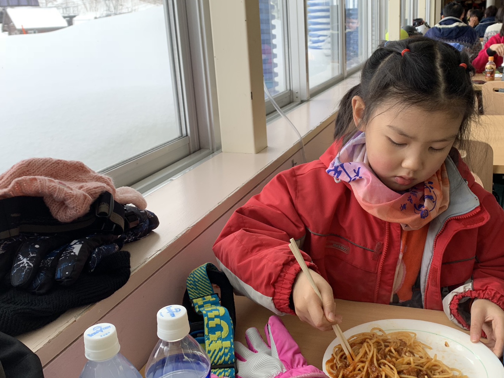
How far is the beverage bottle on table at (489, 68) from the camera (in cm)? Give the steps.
Edges: (491, 56), (489, 81)
True size: about 20.9 cm
Size in the image = sqrt((491 - 489)^2 + (81 - 56)^2) = 25 px
Focal length: about 500 px
Depth = focal length * true size / size in the image = 500 * 20.9 / 25 = 418.0 cm
